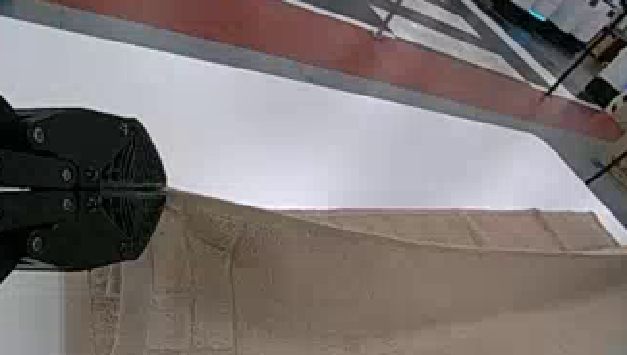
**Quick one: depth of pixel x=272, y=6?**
It's 292.6cm away.

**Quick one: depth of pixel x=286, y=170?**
It's 42.6cm away.

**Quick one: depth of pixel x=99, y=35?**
It's 177.4cm away.

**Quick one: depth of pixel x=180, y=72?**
It's 44.6cm away.

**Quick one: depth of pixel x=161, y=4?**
It's 221.0cm away.

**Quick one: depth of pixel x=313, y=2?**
It's 339.0cm away.

